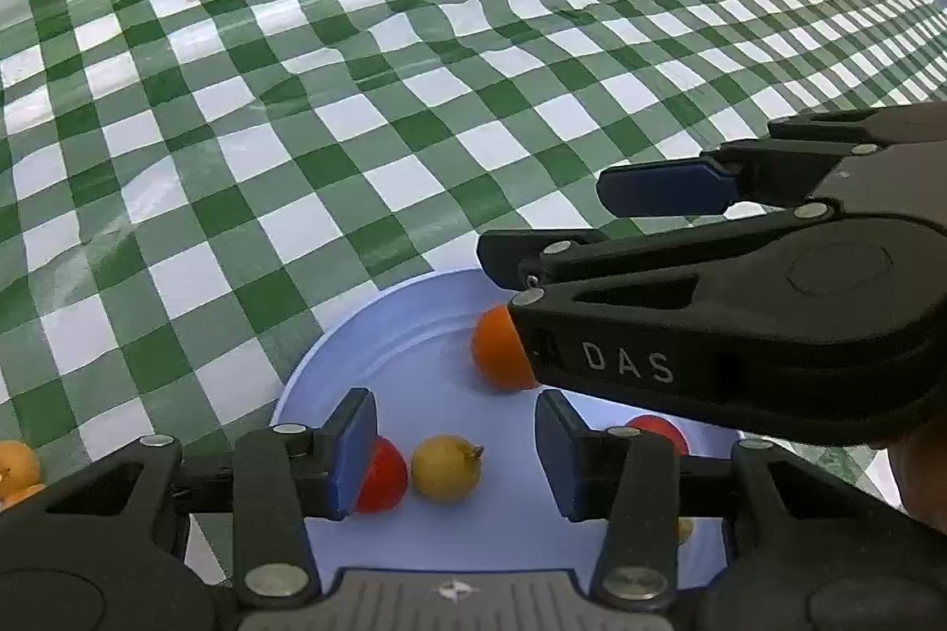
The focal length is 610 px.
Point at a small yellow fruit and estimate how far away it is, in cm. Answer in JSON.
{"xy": [446, 461], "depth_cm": 21.2}
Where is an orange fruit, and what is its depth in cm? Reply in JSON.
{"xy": [496, 346], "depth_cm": 24.0}
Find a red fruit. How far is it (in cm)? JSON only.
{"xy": [387, 476], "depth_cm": 20.7}
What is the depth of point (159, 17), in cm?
35.6
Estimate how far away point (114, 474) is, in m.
0.076
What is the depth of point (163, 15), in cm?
35.8
